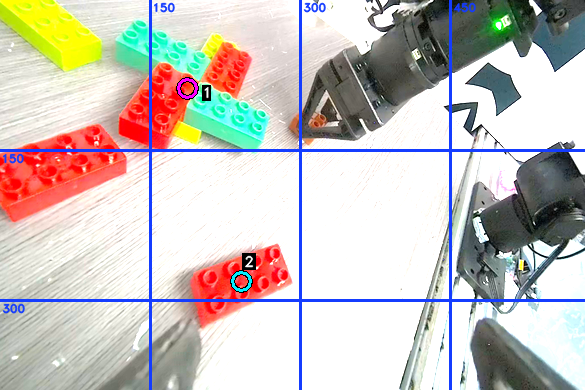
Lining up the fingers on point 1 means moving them 118 mm left and 41 mm up.
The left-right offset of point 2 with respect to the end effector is 62 mm left.
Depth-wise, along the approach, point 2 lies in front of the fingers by 84 mm.
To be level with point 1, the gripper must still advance 179 mm.
